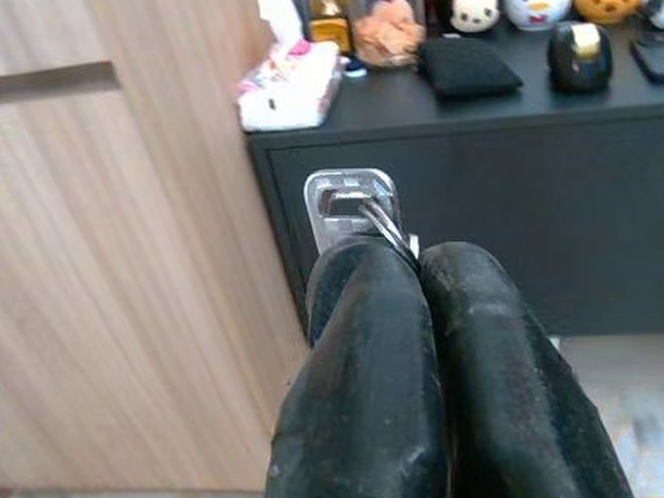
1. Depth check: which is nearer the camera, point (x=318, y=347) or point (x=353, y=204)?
point (x=318, y=347)
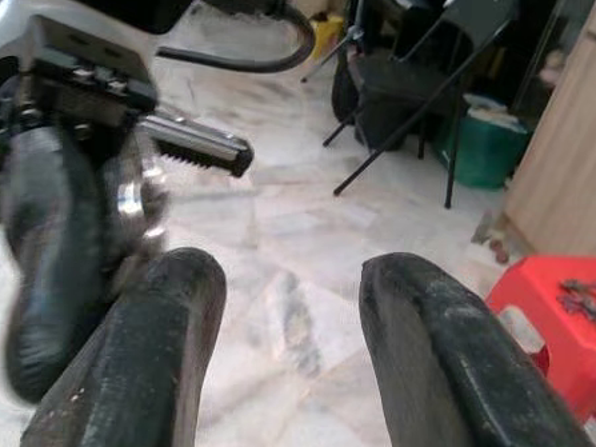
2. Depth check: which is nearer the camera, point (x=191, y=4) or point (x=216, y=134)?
point (x=191, y=4)
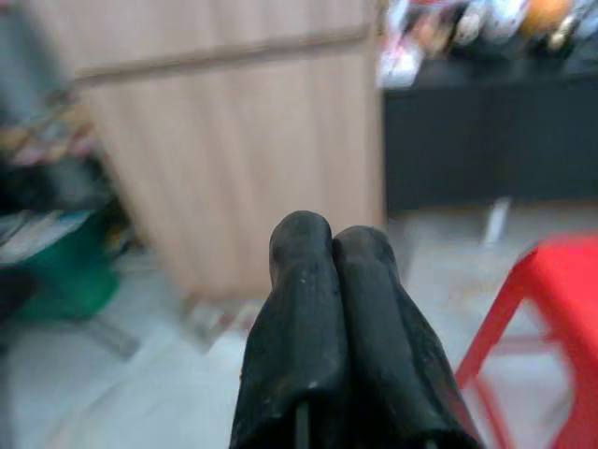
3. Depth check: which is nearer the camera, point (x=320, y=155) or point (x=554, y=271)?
point (x=554, y=271)
